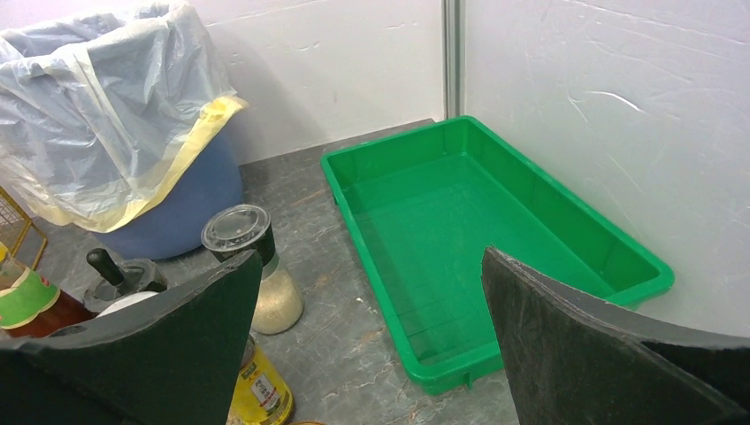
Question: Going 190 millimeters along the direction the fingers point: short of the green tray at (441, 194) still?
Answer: Yes.

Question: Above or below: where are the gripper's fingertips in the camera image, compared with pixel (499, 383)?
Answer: Above.

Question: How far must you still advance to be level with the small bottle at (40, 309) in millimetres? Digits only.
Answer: 49

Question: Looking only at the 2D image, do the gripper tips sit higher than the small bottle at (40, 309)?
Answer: Yes.

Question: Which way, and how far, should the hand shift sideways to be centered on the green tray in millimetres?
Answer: right by 100

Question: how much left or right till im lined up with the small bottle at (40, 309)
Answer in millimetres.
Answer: left by 259

